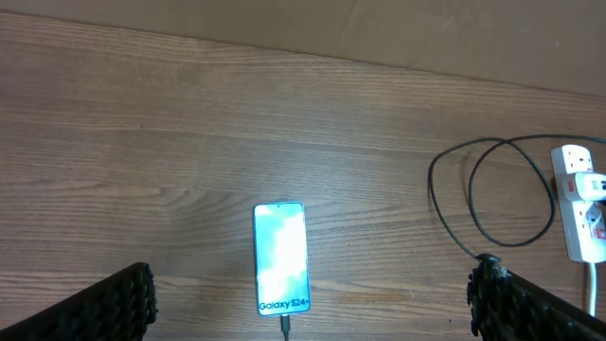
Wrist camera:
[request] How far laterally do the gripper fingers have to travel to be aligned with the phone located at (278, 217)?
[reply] Left: 1.5 inches
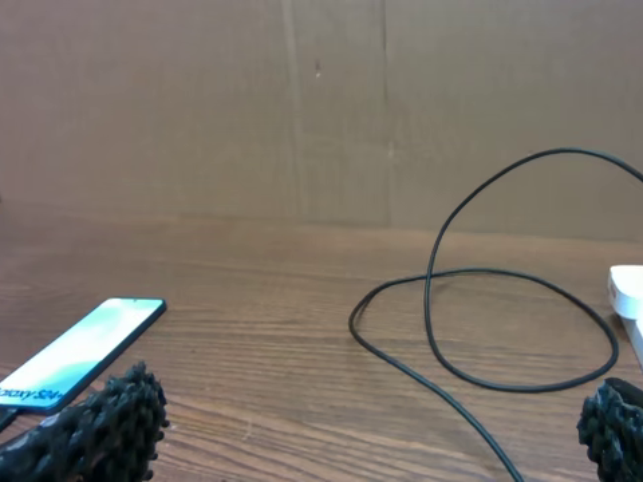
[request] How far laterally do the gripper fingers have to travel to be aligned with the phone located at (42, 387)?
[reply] Left: 11.5 inches
